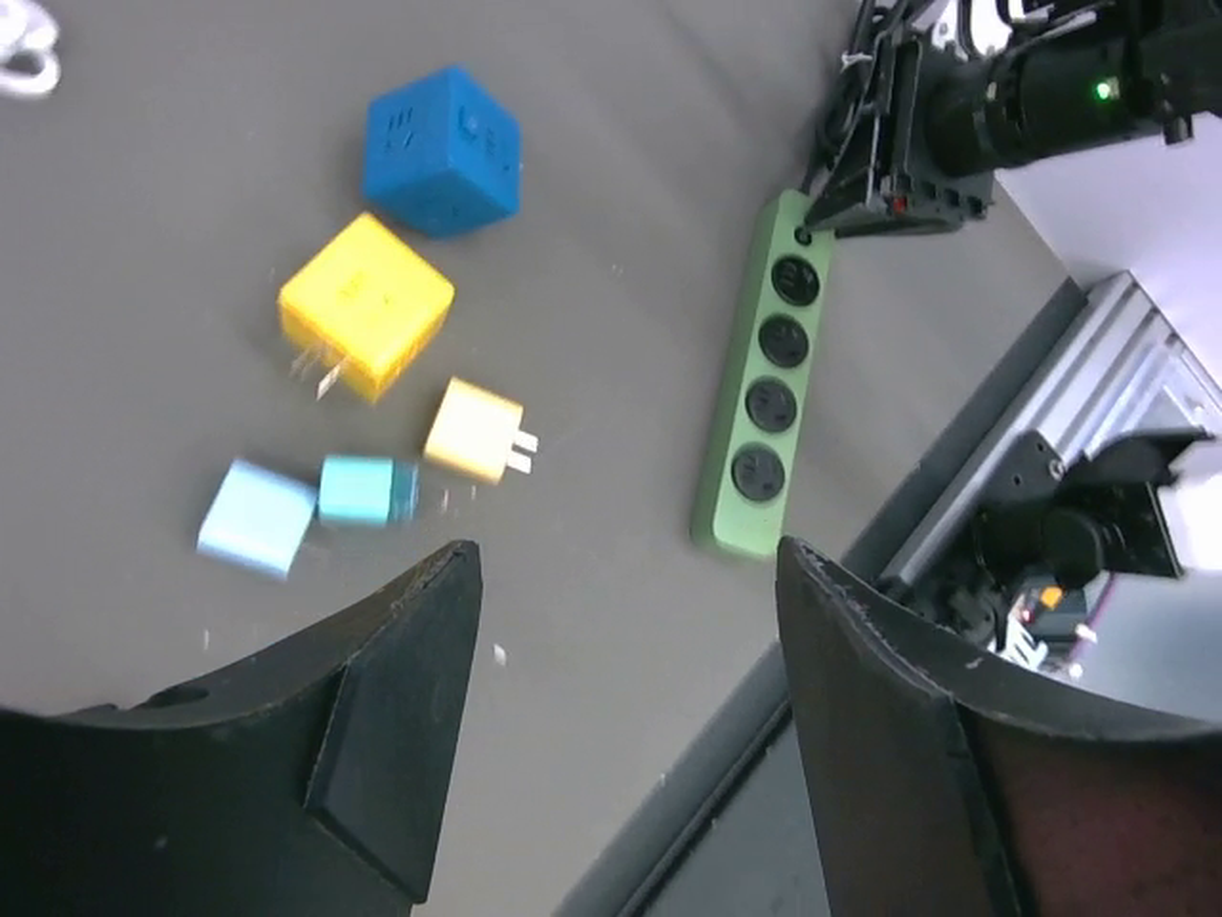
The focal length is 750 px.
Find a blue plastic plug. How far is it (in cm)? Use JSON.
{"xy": [443, 144], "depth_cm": 36.3}
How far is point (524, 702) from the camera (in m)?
0.406
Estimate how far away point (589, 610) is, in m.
0.429
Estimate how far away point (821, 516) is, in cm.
49.9
